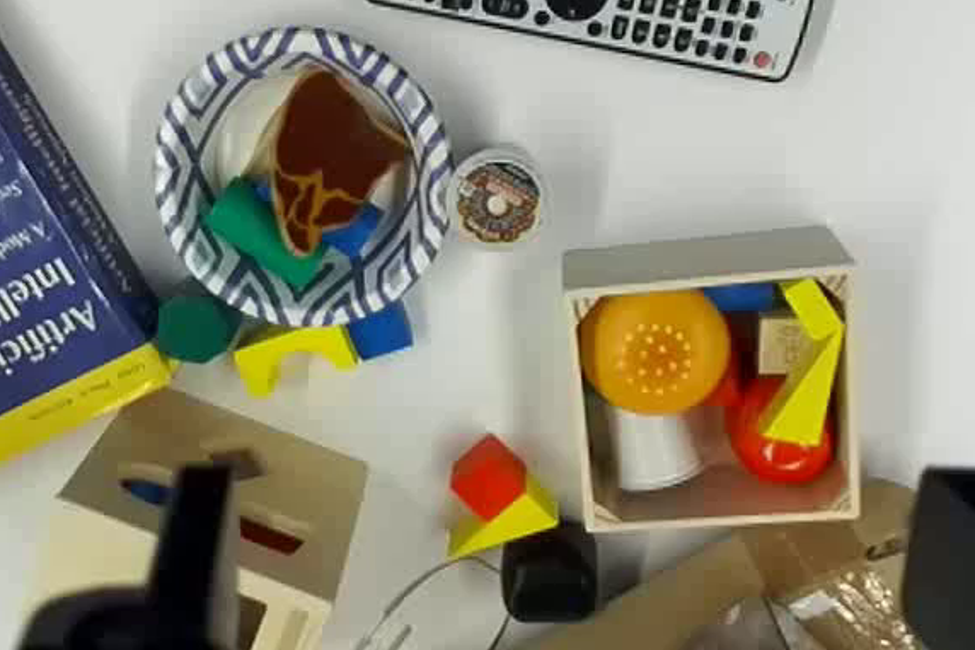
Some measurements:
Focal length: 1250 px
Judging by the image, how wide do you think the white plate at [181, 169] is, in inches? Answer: About 6.0 in.
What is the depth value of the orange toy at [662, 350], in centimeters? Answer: About 60.6 cm.
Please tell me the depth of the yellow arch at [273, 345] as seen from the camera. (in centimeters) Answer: About 66.1 cm.
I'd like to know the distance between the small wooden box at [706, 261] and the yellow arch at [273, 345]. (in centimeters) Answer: About 22.3 cm.
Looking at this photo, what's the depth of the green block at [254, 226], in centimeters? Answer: About 63.2 cm.
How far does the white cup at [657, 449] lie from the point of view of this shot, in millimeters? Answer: About 647 mm.
